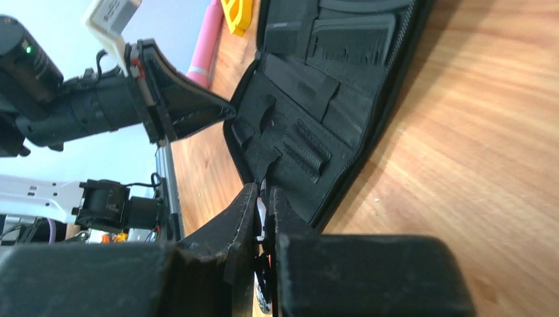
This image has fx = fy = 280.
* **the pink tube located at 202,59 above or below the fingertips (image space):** above
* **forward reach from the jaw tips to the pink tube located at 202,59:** 37 cm
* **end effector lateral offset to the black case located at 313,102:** right by 3 cm
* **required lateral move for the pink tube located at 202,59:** left
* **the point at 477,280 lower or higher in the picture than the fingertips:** lower
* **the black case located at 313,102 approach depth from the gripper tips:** 10 cm
